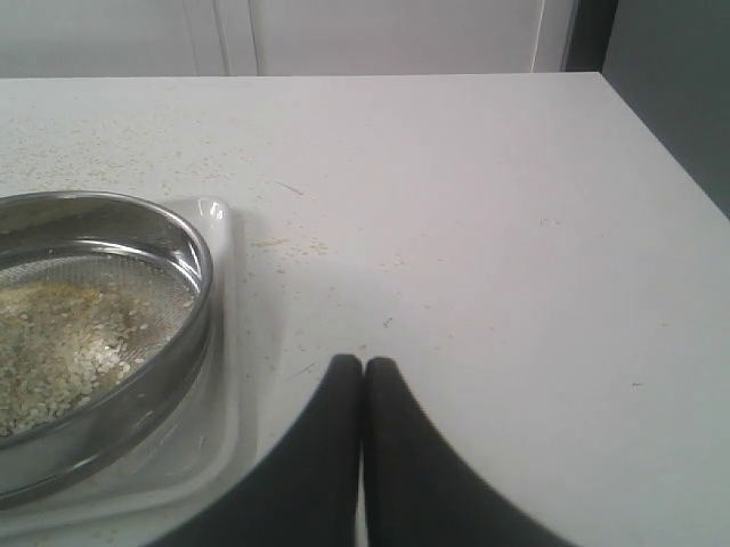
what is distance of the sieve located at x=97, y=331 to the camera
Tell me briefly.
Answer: About 0.351 m from the camera.
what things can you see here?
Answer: a metal sieve with grainy bits, a white tray, a white table, dark gripper fingers
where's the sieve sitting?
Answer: it's in the white tray, on the left side of the table.
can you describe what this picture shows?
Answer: a dark gripper reaches over a white tabletop scattered with small crumbs, with a metal sieve holding pale grainy bits in a white tray on the left.
